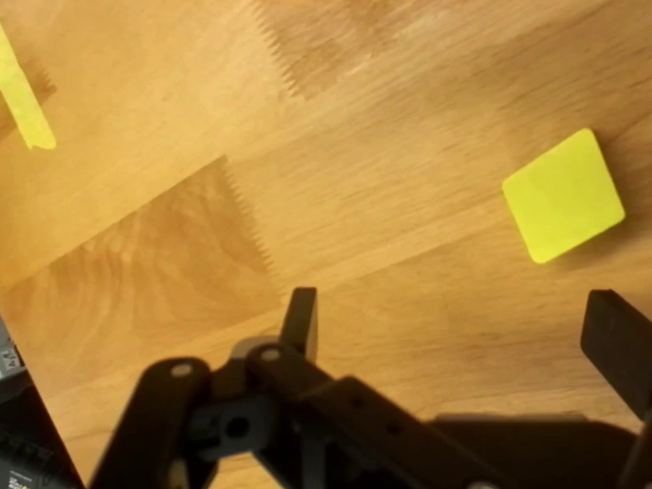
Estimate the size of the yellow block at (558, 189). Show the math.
Real size: about 2.8 cm
Endpoints: (540, 156), (586, 240)
Size in the image = sqrt((586 - 540)^2 + (240 - 156)^2) = 96 px
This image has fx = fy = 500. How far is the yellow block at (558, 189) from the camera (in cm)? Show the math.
Distance from the camera = focal length * real size / size in the image = 500 * 2.8 / 96 = 14.6 cm
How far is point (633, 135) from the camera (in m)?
0.164
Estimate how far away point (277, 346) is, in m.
0.117
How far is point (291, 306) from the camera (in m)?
0.140
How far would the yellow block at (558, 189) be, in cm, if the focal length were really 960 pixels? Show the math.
Distance from the camera = focal length * real size / size in the image = 960 * 2.8 / 96 = 28.0 cm
